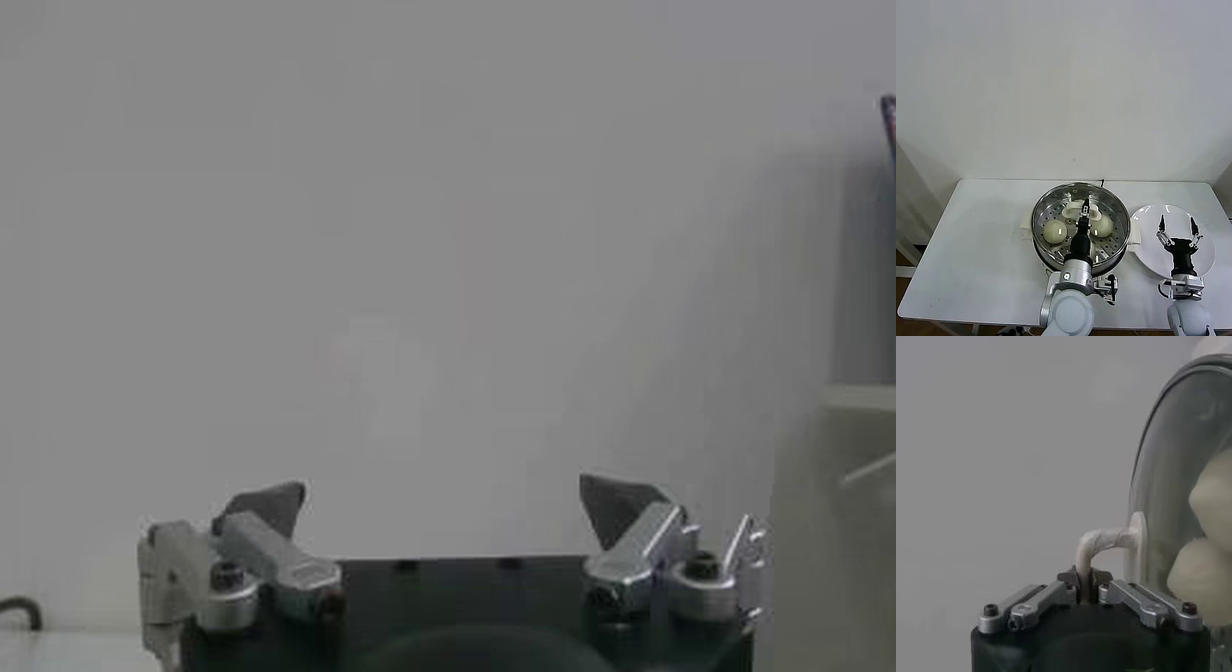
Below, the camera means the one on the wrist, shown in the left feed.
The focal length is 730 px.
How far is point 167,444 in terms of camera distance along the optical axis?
0.512 metres

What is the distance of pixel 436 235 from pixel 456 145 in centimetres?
7.4

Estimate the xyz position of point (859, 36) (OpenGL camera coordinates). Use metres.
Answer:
(0.383, 0.279, -0.686)

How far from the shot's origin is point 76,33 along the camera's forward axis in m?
0.497

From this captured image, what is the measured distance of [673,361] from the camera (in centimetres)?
62.8

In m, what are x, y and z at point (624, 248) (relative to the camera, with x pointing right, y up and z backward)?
(0.148, 0.073, -0.617)

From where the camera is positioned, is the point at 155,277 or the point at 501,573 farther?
the point at 155,277

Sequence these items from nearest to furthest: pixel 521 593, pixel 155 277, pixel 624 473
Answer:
pixel 521 593
pixel 155 277
pixel 624 473

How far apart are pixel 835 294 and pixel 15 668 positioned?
0.697 metres

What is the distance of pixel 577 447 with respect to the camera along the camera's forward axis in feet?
1.949

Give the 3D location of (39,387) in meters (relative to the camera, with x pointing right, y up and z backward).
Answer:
(-0.283, -0.036, -0.492)

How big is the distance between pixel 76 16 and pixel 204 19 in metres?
0.087

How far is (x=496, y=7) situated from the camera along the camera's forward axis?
1.933 feet

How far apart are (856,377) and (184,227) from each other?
23.29 inches

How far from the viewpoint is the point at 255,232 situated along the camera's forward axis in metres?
0.533

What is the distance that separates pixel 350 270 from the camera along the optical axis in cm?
55.2

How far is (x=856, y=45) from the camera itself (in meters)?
0.686

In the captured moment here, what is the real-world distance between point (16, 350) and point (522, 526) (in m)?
0.393

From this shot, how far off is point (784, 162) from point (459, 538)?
0.438 m

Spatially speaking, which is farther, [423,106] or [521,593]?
[423,106]

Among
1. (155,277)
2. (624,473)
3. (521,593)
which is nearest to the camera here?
(521,593)

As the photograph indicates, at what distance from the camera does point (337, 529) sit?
1.772 ft
